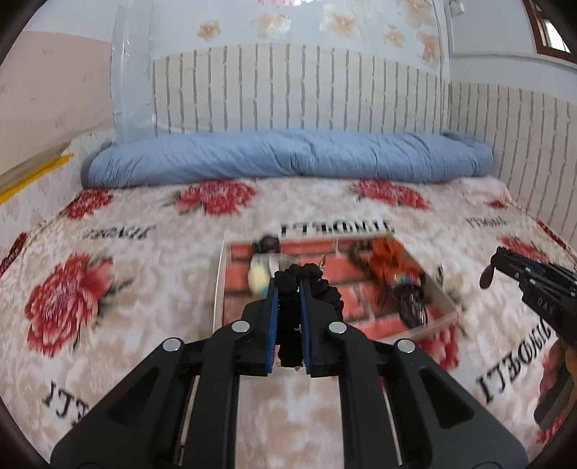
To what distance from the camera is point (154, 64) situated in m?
0.790

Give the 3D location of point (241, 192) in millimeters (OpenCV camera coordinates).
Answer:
(-145, -116, 674)

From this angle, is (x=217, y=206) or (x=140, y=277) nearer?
(x=140, y=277)

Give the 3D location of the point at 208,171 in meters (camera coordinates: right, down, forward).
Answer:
(-0.278, -0.204, 0.725)

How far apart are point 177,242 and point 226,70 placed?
967 millimetres

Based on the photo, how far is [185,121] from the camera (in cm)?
100.0

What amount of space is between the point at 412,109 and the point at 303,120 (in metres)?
0.699

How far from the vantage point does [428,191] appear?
0.762m

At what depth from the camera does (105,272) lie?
12.45 inches

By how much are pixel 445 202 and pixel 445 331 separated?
605 mm

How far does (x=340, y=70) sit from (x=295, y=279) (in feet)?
4.068

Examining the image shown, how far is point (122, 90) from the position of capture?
2.571 ft

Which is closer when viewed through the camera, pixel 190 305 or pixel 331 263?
pixel 190 305

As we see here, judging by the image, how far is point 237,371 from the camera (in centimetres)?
5.7

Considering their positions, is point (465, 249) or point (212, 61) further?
point (212, 61)

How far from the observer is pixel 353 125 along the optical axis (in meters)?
1.117

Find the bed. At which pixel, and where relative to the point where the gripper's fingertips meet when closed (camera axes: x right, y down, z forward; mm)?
[151, 231], offset (-324, -32, 329)

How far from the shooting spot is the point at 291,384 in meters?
0.202

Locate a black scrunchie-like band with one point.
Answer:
(326, 294)
